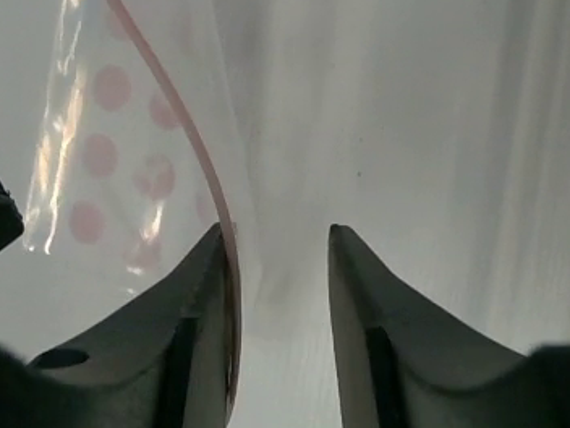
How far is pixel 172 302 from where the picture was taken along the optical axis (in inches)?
3.90

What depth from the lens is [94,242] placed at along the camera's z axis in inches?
14.41

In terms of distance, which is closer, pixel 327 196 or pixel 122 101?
pixel 327 196

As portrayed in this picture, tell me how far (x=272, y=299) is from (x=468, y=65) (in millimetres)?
147

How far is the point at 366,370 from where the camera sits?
0.085m

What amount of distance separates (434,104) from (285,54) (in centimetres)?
7.7

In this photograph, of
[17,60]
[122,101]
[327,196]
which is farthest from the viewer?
[17,60]

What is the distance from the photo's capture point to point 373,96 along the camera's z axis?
0.289 meters

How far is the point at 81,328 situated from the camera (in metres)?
0.378

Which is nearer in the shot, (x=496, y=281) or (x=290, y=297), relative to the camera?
(x=496, y=281)

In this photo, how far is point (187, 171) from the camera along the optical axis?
0.334m

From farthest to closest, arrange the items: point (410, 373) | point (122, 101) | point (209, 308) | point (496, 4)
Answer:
point (122, 101)
point (496, 4)
point (209, 308)
point (410, 373)

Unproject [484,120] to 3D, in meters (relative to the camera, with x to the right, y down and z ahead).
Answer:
(0.086, -0.040, 0.270)

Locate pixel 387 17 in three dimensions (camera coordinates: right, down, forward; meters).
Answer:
(0.047, -0.089, 0.281)

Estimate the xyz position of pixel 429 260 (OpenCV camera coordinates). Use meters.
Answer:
(0.065, 0.020, 0.288)

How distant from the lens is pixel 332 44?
0.293 m

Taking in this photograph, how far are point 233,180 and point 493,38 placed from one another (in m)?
0.142

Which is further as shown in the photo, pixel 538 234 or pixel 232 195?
pixel 232 195

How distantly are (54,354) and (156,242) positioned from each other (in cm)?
27.2

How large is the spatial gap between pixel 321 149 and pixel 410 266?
0.223 ft

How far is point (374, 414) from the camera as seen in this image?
77mm

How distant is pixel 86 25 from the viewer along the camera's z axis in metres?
0.350

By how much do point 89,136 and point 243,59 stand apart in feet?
0.349
